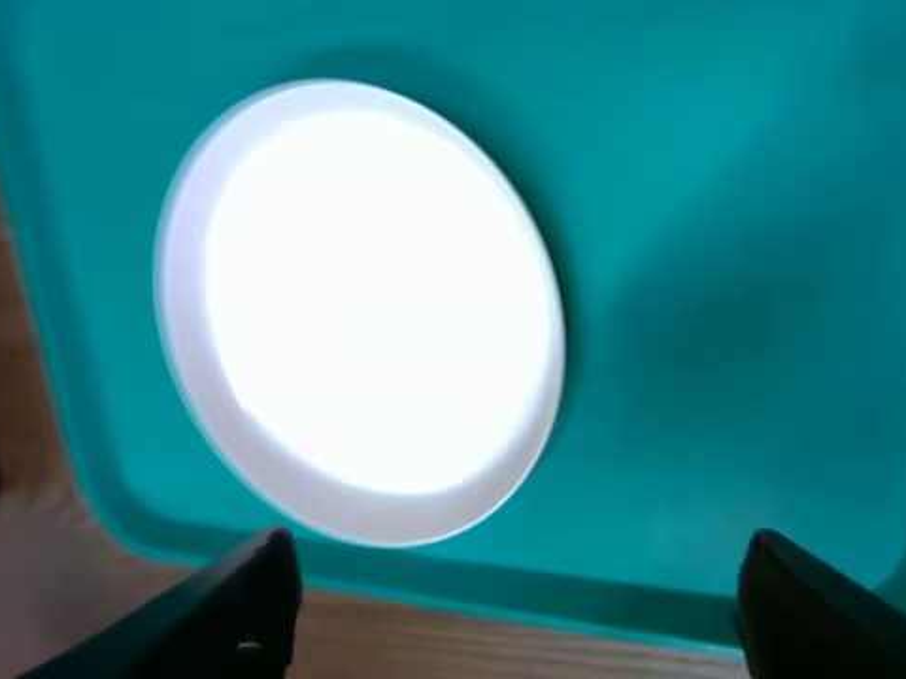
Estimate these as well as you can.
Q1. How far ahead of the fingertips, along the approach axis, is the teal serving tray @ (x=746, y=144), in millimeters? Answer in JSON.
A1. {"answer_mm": 135}

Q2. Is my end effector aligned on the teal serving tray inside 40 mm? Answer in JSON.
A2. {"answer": false}

